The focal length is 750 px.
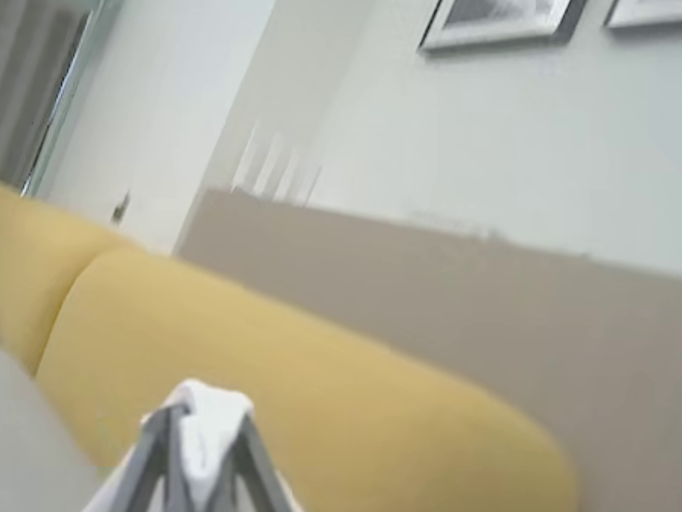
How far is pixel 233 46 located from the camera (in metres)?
2.16

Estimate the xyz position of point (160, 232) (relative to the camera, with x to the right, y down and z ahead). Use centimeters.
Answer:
(-50.9, -7.1, 209.3)

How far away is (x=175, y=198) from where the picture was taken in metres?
2.11

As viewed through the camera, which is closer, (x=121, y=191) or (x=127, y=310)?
(x=127, y=310)

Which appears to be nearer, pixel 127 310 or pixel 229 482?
pixel 229 482

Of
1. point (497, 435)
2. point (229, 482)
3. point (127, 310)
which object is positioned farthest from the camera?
point (127, 310)

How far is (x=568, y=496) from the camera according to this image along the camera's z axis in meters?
0.83

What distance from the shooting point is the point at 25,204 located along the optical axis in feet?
7.59

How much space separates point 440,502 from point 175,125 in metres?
1.82

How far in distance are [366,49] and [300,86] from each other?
0.20m

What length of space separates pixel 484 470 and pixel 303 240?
0.88 m

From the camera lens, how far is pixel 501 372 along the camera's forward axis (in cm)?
106.5

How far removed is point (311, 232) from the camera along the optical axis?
1.55 metres

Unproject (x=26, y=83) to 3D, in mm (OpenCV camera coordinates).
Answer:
(-1526, -857, 3562)

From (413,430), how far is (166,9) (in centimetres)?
238.4

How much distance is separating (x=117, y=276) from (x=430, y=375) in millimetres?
789

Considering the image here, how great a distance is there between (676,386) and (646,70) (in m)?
0.72

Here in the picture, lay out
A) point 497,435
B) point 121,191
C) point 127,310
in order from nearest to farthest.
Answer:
point 497,435 < point 127,310 < point 121,191

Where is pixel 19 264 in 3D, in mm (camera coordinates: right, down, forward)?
(-862, 13, 1910)

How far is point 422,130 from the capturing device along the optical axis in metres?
1.83

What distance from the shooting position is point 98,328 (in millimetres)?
1359

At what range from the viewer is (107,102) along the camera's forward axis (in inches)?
116.62
